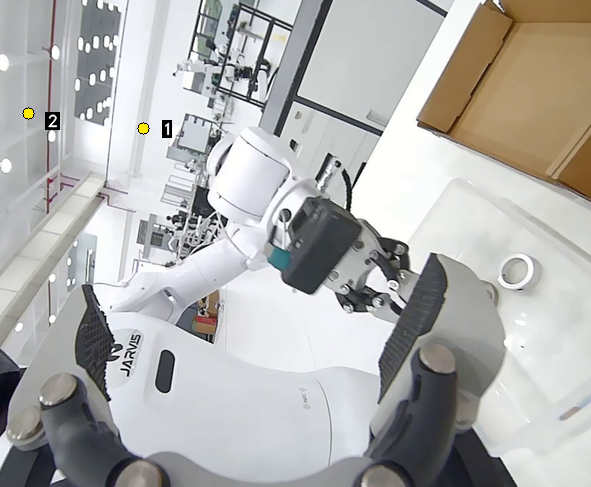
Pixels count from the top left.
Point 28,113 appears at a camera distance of 14.8 feet.
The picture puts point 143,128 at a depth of 17.2 feet.
